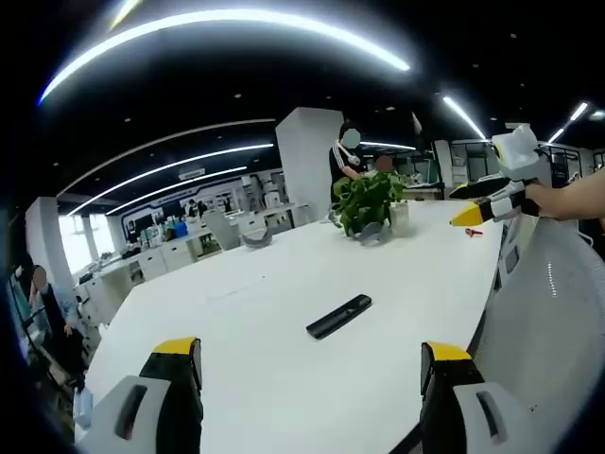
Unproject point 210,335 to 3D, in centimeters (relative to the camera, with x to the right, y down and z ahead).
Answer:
(-23.7, 20.8, 38.1)

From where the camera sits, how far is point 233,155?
15.372 ft

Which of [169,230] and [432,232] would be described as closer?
[432,232]

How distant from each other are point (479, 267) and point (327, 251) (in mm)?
555

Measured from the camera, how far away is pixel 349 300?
1.438 ft

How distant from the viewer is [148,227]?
12.992ft

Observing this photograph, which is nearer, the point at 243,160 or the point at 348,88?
the point at 348,88

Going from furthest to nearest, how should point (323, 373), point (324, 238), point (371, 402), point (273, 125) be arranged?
1. point (273, 125)
2. point (324, 238)
3. point (323, 373)
4. point (371, 402)

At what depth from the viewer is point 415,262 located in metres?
0.537

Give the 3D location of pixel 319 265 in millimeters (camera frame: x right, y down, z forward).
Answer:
(18, 69, 666)

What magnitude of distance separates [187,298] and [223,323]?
0.276 meters

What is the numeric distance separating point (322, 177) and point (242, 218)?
1.446 meters

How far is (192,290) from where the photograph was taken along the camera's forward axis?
0.643 meters

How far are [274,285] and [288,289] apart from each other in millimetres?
68

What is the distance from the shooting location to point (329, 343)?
0.319 meters

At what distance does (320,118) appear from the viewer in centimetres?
295.5

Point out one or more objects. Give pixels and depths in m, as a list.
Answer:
- remote control (339,316): 0.372 m
- tabletop (265,284): 0.606 m
- potted plant (367,200): 0.811 m

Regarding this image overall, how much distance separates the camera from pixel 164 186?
13.194ft
